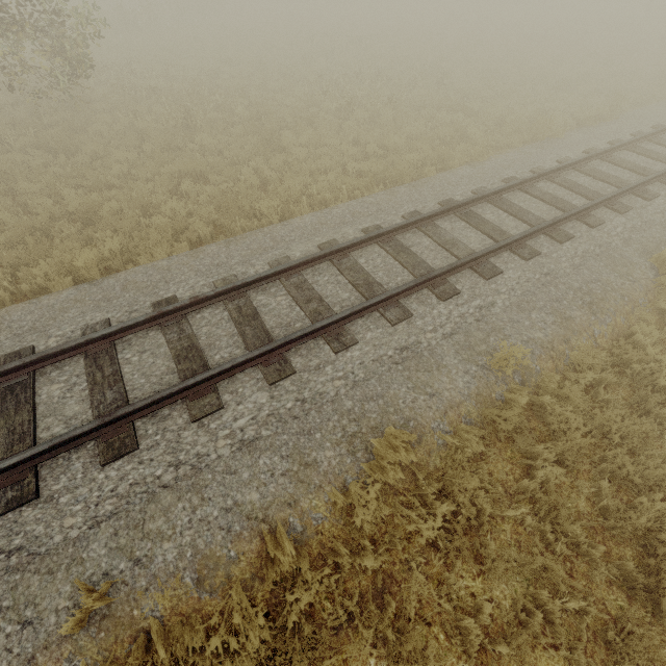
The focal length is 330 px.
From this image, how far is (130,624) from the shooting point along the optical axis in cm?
330

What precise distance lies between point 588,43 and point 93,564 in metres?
30.9

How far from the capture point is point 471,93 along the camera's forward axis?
14.2 metres

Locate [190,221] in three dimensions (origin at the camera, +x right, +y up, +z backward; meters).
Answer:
(-3.48, 2.74, -8.15)

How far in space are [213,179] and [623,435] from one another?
10.5 metres

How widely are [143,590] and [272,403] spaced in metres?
2.30

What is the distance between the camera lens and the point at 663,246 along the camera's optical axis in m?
7.04

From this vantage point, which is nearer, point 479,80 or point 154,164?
point 154,164

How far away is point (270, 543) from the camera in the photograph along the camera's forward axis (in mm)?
3357

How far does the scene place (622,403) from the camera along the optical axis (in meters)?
5.11

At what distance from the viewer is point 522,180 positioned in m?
8.09

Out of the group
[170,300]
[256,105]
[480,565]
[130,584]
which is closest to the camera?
[130,584]

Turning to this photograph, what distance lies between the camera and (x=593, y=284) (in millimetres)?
6262

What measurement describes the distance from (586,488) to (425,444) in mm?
2127

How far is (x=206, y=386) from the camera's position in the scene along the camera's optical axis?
4.60 meters

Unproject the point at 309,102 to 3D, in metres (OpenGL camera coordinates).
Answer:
(-0.93, 9.18, -13.26)

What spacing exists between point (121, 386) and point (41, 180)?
8494 mm

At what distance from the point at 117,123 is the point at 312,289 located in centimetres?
1103

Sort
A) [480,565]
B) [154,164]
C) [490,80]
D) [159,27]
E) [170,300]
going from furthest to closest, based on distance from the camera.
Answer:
[159,27] > [490,80] > [154,164] > [170,300] > [480,565]

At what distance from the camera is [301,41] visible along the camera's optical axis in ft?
66.0

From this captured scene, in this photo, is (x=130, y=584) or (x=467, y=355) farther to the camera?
(x=467, y=355)

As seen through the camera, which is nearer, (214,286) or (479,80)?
(214,286)

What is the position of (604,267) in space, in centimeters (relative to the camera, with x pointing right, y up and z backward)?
(535, 128, -657)
